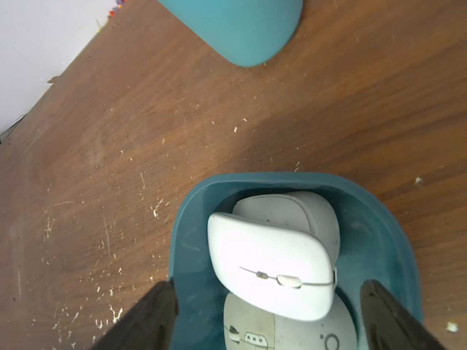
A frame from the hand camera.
1. sideways move needed to align with the pale grey mouse located at (291,343)? Answer in a sentence.
The side offset from the fingertips to the pale grey mouse located at (291,343) works out to 18mm to the right.
2. How far is the smooth white mouse located at (272,266) displaced sideways from the gripper fingers? Answer in a sentence.
The sideways correction needed to align the end effector with the smooth white mouse located at (272,266) is 5mm to the right.
3. To point my fingers straight at the pale grey mouse located at (291,343), up or down in my image? Answer in a sentence.
To be aimed dead at the pale grey mouse located at (291,343), I should move in my camera view down.
4. Along the direction of approach, how far does the pale grey mouse located at (291,343) lie ahead of the tips? Answer in a sentence.
Moving straight along its axis, the tool tip reaches the level of the pale grey mouse located at (291,343) after 32mm.
